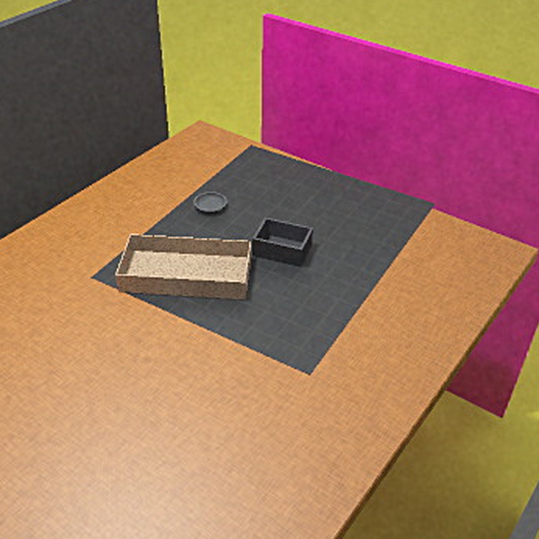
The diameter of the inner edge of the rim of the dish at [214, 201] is 0.053 m.
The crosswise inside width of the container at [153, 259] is 0.100 m.
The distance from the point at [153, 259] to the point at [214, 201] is 0.190 m.
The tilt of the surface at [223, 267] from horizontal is 0°.
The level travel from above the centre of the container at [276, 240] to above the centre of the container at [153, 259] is 0.169 m.
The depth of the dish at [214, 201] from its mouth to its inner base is 0.009 m.
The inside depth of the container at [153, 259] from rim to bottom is 0.033 m.
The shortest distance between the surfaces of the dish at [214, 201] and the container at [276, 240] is 0.098 m.
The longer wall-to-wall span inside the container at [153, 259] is 0.197 m.
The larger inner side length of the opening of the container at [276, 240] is 0.077 m.
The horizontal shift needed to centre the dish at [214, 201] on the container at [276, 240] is 0.179 m.
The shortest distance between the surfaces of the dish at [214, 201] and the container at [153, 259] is 0.109 m.
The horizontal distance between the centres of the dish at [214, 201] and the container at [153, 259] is 0.191 m.
